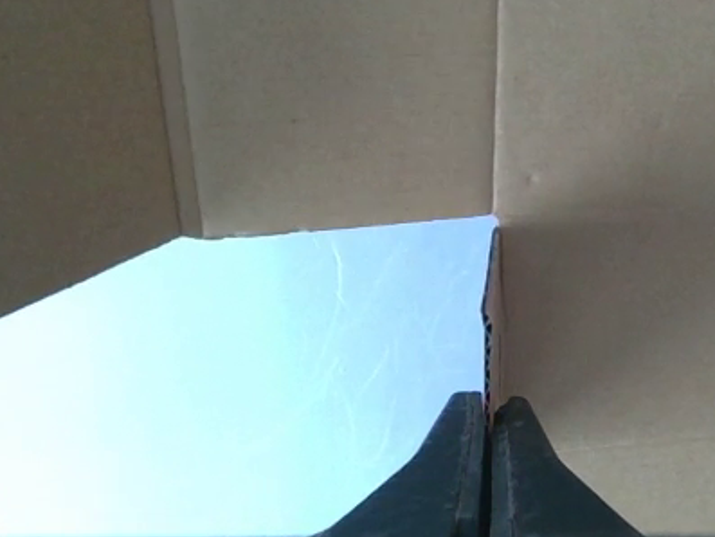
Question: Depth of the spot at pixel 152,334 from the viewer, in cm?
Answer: 60.9cm, roughly.

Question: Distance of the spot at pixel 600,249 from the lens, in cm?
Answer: It's about 17.4cm away.

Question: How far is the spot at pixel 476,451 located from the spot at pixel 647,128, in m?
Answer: They're about 0.091m apart.

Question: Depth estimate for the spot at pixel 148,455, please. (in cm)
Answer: About 61.3cm from the camera.

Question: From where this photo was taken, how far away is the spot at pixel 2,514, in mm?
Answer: Approximately 597mm.

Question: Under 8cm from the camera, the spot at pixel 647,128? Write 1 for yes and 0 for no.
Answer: 0

